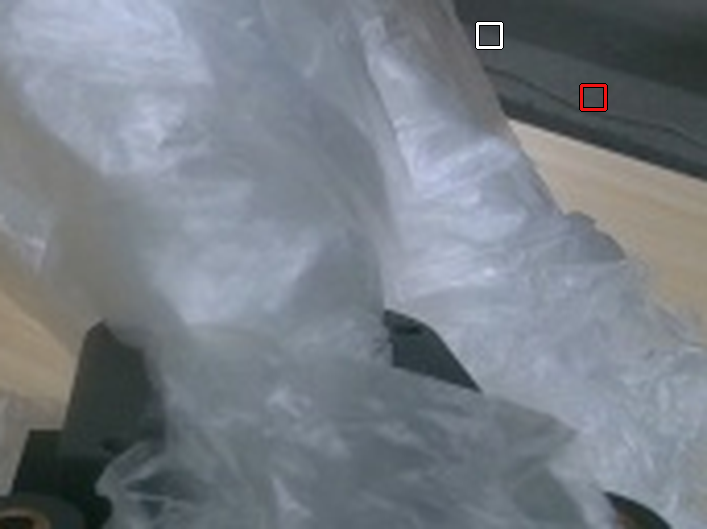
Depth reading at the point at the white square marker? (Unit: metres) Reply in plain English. The distance between the camera and the point at the white square marker comes out to 1.80 m.
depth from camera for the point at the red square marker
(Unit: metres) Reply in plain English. Looking through the camera, the point at the red square marker is about 1.70 m away.
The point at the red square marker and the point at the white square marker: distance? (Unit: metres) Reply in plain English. distance from the point at the red square marker to the point at the white square marker is roughly 0.23 m
